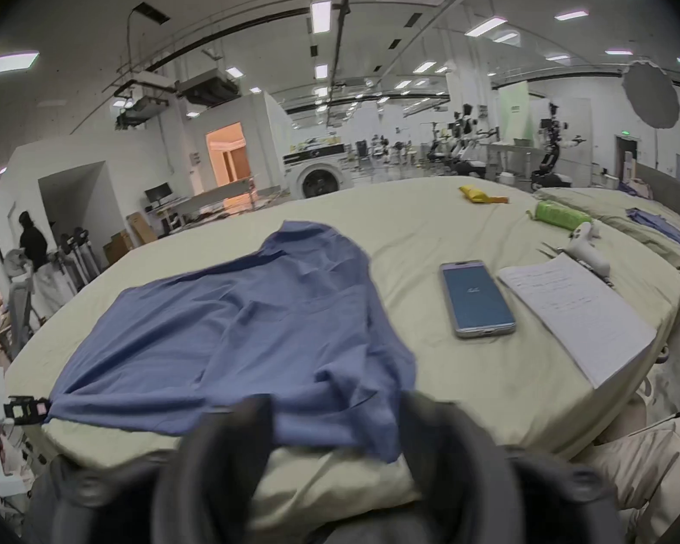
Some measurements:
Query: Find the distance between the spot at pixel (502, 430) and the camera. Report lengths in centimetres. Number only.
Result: 13.4
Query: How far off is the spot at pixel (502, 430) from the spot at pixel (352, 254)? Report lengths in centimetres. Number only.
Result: 32.7
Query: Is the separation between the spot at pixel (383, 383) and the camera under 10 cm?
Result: no
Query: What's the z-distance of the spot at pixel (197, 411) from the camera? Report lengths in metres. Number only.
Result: 0.195
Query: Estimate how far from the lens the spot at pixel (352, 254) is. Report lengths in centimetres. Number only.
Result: 40.6
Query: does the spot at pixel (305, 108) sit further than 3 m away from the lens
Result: yes
